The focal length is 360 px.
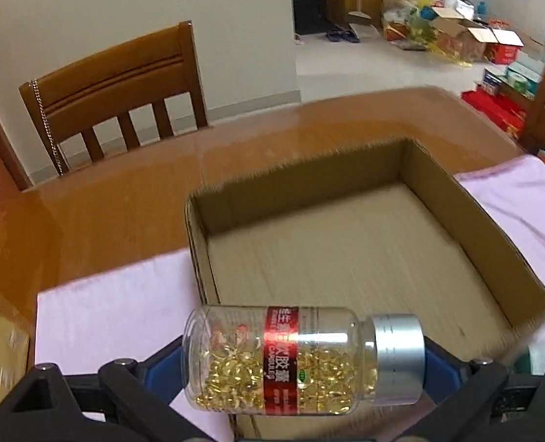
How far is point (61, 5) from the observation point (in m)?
1.371

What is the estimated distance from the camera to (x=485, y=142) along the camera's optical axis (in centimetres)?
48.9

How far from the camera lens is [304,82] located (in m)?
2.390

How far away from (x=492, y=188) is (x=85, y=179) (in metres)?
0.590

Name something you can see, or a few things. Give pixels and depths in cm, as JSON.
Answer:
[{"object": "capsule bottle", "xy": [299, 361], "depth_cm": 11.6}]

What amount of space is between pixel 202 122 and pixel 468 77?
8.214ft

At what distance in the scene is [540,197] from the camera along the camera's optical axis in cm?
38.9

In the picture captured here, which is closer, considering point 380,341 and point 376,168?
point 380,341

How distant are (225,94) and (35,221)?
1.770 metres

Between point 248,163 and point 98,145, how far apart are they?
44.9 centimetres

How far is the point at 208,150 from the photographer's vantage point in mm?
525

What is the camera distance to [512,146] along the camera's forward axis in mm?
480

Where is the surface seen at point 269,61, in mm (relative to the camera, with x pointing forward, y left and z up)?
(2000, 35, 945)

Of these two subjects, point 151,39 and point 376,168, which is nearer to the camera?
point 376,168

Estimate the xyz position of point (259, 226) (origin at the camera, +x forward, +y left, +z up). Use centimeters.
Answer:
(38.6, 1.4, -0.6)

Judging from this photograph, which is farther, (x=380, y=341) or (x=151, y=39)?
(x=151, y=39)

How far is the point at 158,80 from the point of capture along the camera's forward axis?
704mm

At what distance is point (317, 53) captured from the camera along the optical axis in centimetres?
281.3
